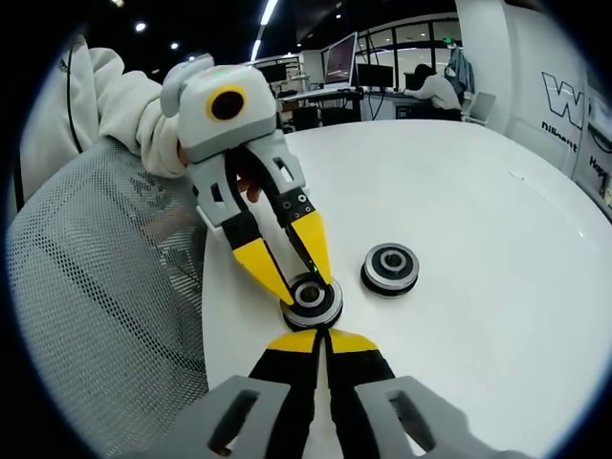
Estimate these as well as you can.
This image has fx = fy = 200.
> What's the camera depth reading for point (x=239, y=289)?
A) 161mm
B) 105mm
A
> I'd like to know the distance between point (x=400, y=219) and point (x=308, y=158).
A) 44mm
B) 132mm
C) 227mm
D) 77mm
C
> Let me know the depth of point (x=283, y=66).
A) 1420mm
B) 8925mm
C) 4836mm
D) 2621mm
D
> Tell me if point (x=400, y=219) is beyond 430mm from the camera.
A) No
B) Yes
A
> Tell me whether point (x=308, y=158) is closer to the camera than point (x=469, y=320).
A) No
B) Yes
A
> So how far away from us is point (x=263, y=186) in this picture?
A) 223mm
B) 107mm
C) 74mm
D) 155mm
D
